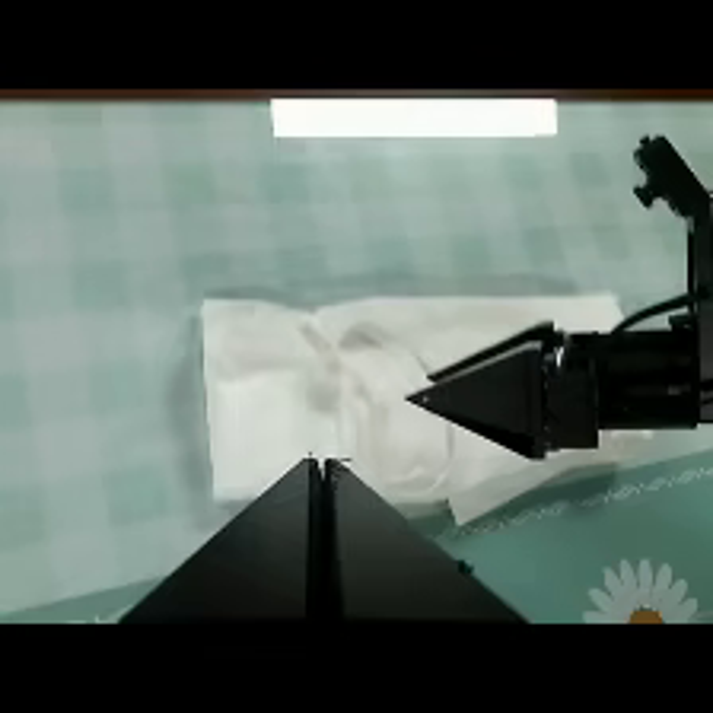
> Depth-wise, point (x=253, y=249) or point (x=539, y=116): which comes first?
point (x=253, y=249)
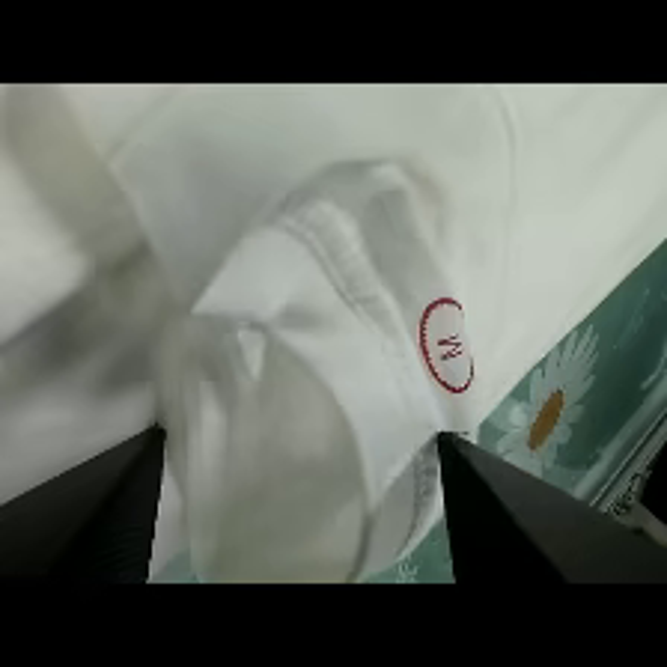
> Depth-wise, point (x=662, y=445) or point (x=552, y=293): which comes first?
point (x=552, y=293)
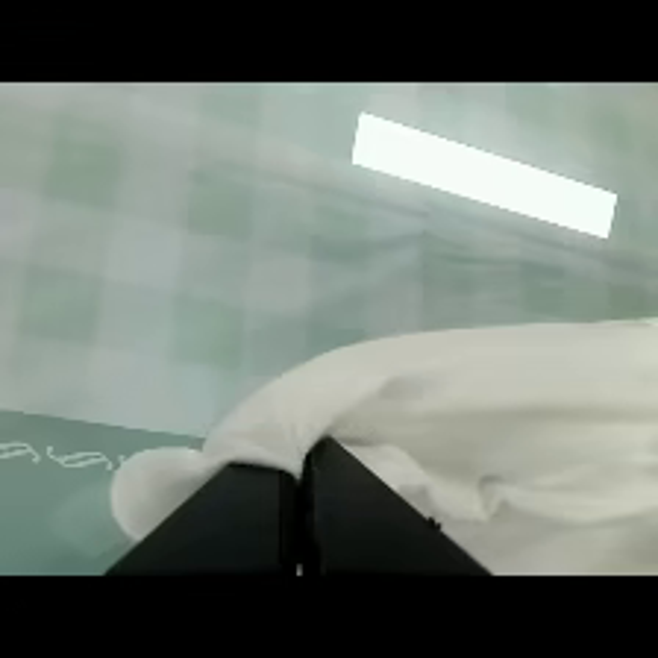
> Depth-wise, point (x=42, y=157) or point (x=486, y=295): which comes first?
point (x=42, y=157)
